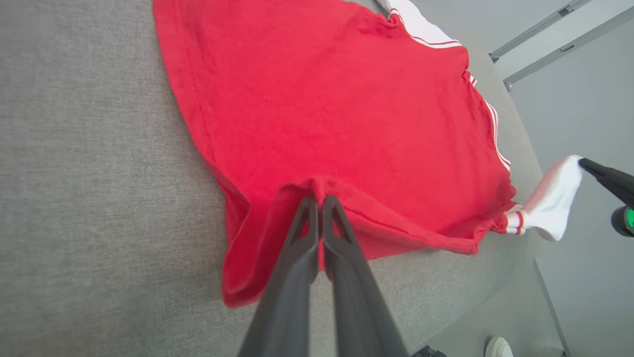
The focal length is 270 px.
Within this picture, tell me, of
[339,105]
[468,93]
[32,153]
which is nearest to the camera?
[32,153]

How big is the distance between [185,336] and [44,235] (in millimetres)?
82

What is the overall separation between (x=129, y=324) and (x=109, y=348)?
0.012 m

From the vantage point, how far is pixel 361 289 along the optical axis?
0.215 feet

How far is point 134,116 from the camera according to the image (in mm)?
149

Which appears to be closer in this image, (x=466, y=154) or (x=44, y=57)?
(x=44, y=57)

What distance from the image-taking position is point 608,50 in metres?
0.783

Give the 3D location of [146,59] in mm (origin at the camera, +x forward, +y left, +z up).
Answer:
(162, 104, 73)

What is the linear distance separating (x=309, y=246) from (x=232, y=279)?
89 mm

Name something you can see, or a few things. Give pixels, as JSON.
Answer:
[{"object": "shoe", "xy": [500, 350]}, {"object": "small ridge", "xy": [320, 189]}]

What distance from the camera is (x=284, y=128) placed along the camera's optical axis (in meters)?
0.201

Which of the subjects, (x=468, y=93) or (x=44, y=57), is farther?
(x=468, y=93)

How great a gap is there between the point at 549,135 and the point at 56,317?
128.8 cm

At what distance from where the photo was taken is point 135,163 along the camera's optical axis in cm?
14.4

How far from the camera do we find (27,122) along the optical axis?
123mm

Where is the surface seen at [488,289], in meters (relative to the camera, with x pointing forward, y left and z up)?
(0.310, -0.209, -0.135)

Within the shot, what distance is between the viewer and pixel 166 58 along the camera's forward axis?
167mm

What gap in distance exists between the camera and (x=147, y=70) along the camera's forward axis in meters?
0.161
